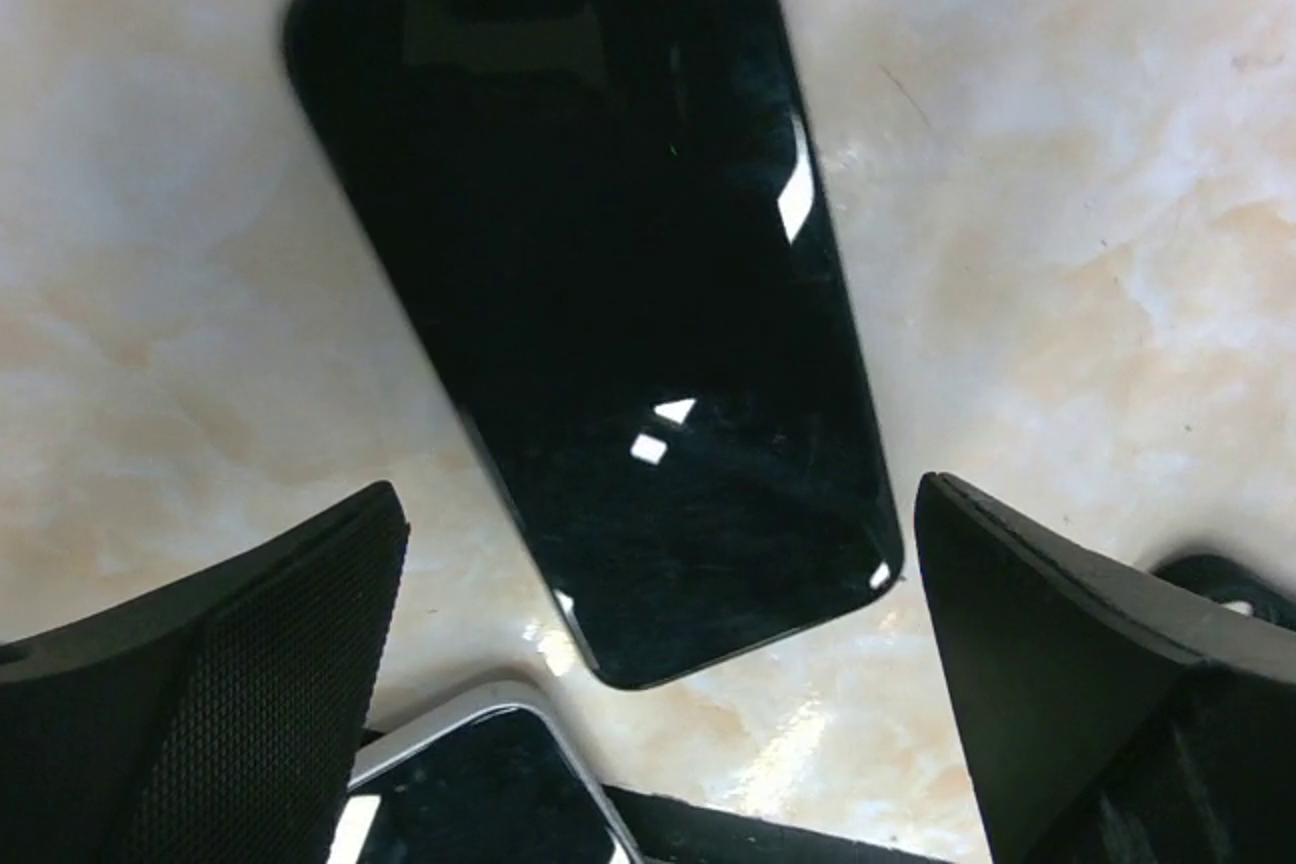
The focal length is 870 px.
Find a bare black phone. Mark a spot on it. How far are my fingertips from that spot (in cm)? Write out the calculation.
Where the fingertips would meet: at (662, 496), depth: about 14.9 cm
Bare black phone: at (603, 285), depth: about 14.5 cm
Ahead = object depth - fingertip depth = 14.5 - 14.9 = -0.4 cm
Right of the fingertips: about -1.0 cm
Down from the fingertips: about -3.6 cm
Distance = sqrt(ahead^2 + right^2 + down^2) = sqrt((-0.4)^2 + (-1.0)^2 + (-3.6)^2) = 3.8 cm
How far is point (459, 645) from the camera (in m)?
0.179
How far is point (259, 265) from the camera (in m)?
0.139
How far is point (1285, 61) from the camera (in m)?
0.157
